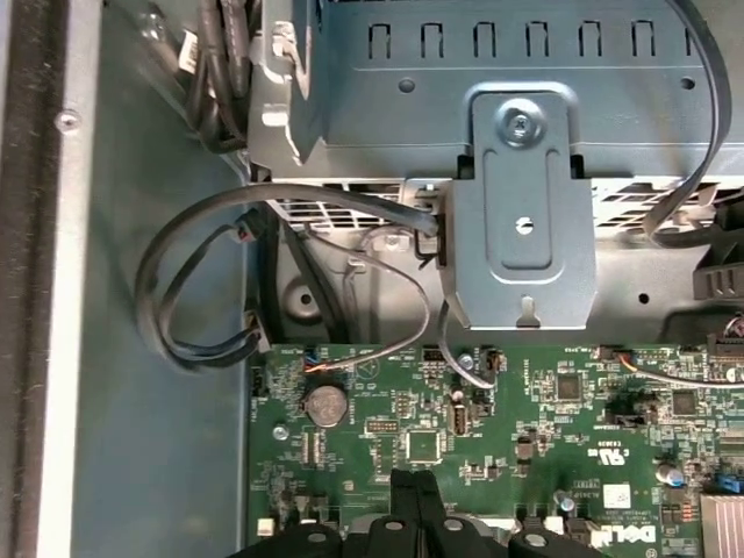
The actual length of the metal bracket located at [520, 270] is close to 3.2 in.
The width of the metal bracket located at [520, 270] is 1.9 in.
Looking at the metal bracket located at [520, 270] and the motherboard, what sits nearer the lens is the metal bracket.
